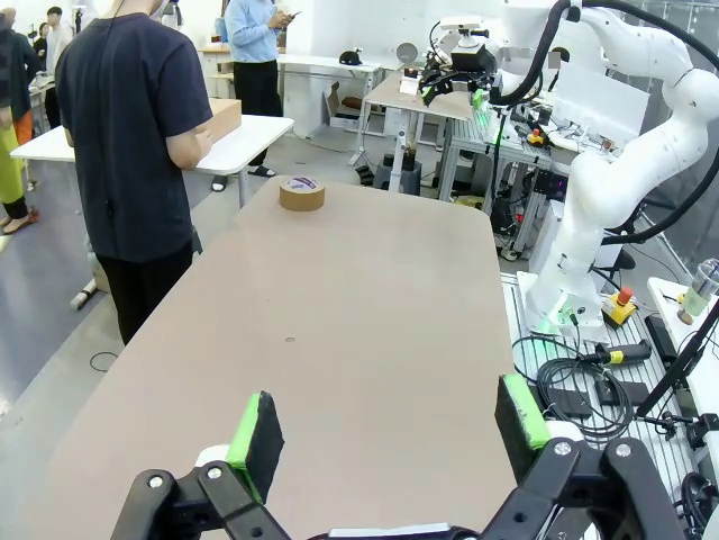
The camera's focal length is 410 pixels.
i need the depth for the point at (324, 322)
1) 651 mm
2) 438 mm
1
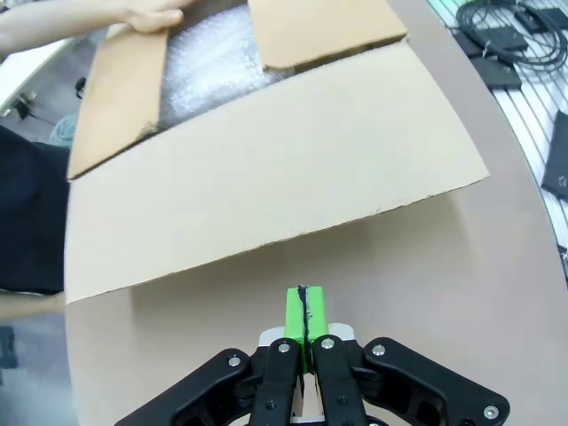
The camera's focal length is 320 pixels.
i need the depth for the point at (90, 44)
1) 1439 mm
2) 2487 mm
2
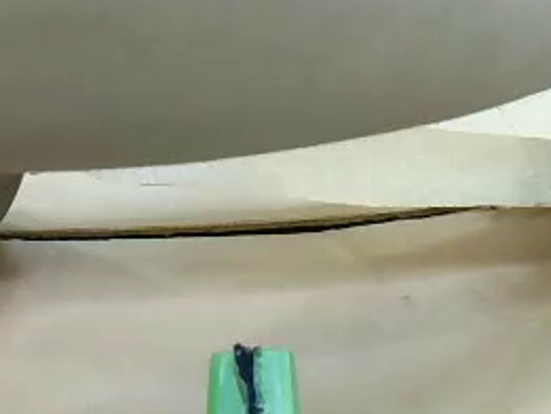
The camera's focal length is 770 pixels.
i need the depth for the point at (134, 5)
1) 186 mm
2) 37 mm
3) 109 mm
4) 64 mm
3
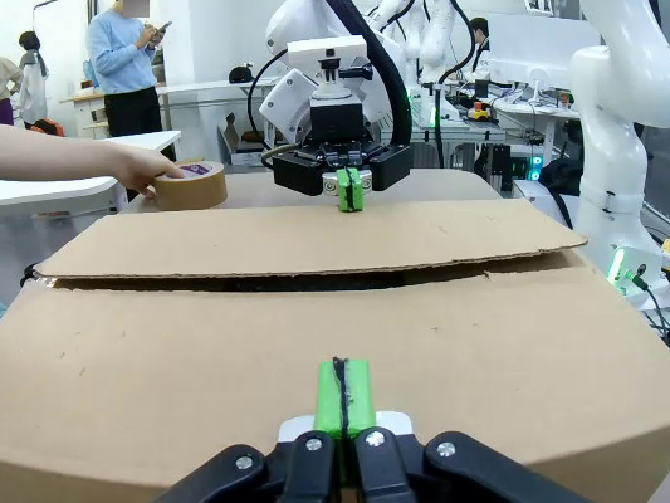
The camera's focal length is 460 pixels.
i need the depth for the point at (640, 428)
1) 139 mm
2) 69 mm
1
